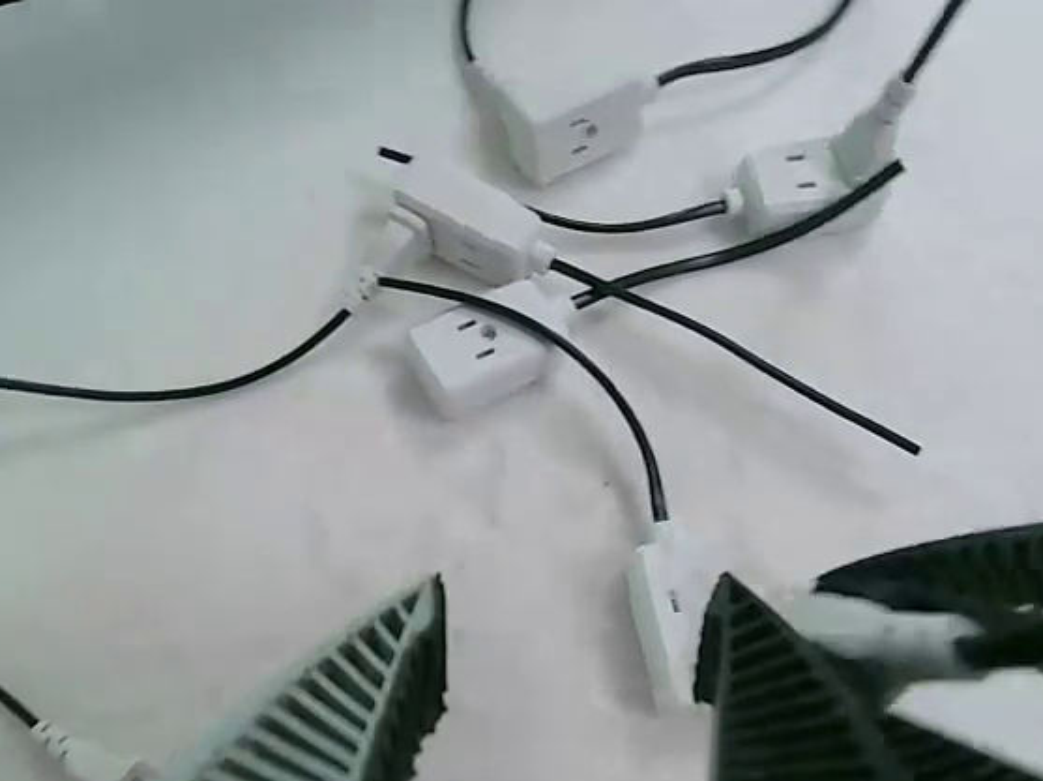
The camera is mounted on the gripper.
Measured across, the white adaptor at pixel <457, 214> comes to 3.0 centimetres.
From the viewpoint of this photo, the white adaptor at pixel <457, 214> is 28.4 centimetres away.
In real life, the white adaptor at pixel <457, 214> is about 5.9 centimetres long.
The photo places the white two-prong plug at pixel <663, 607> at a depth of 25.4 centimetres.
